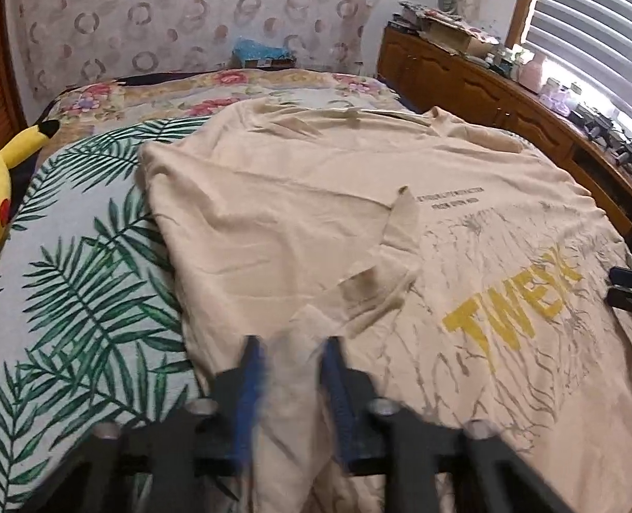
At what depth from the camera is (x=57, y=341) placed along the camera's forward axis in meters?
0.118

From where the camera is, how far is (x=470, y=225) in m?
0.229

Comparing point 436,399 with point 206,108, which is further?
point 206,108

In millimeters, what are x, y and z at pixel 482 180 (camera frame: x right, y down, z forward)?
(168, -76, 283)

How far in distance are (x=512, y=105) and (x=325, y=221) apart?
60.41 inches

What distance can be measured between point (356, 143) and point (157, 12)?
1.834 m

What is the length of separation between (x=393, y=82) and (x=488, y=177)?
2.039m

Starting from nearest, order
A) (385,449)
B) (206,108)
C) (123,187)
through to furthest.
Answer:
(385,449)
(123,187)
(206,108)

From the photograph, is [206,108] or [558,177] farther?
[206,108]

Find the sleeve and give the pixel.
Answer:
(381, 278)

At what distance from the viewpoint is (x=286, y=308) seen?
15.2 cm

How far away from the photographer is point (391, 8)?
1.684 meters

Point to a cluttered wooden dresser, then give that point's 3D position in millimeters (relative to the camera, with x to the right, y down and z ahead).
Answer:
[505,86], at (937, -827, 1187)

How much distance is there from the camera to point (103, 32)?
1153mm

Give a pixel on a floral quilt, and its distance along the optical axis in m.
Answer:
[194,91], 1.001 m

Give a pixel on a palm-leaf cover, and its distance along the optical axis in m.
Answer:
[90, 283], 0.144 m

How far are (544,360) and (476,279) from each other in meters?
0.073

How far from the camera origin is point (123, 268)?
0.155 meters

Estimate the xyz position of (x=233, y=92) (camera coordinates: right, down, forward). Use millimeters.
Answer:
(-291, -604, 1027)

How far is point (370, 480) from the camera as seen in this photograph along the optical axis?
0.104 meters

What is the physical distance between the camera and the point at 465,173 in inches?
11.21

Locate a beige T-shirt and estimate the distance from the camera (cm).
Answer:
[298, 190], 21.5 cm
